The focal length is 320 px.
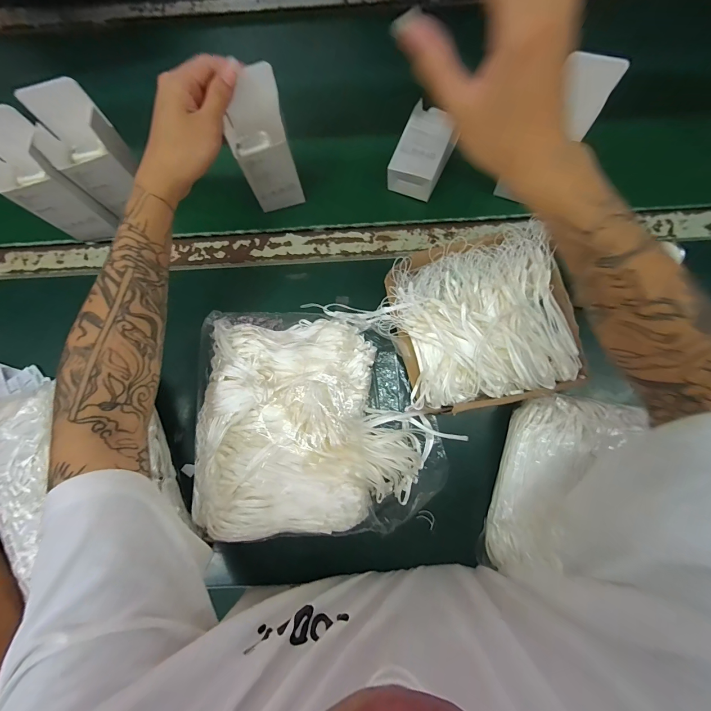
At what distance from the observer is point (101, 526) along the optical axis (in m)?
0.224

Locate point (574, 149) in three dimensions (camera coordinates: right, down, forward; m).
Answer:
(0.163, -0.153, 0.238)

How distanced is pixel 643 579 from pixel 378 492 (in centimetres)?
22.1

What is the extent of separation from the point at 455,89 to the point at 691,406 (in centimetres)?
28.8

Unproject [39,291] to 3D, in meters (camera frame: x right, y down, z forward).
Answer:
(-0.485, -0.099, 0.492)

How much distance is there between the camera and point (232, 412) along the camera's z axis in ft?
1.150

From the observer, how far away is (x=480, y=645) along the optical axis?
0.698ft

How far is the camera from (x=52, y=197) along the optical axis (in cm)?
38.4

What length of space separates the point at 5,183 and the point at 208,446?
14.86 inches

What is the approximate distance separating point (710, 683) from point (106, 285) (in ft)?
1.508

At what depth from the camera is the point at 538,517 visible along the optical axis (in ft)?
1.107

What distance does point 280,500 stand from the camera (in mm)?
343

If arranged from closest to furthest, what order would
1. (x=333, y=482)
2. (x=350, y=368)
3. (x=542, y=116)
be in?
(x=542, y=116), (x=333, y=482), (x=350, y=368)

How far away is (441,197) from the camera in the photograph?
19.26 inches

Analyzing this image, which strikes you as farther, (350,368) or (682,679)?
(350,368)

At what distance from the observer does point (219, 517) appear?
1.085 feet

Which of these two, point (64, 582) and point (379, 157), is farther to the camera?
point (379, 157)

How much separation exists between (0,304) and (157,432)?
33.1cm

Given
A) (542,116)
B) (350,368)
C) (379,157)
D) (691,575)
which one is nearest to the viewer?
(691,575)

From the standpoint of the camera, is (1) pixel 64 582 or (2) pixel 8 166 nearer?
(1) pixel 64 582

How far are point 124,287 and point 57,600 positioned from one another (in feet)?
0.759

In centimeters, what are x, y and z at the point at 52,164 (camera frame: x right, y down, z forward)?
(-34.2, -21.5, 36.1)

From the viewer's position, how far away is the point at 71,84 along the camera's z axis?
0.332 metres
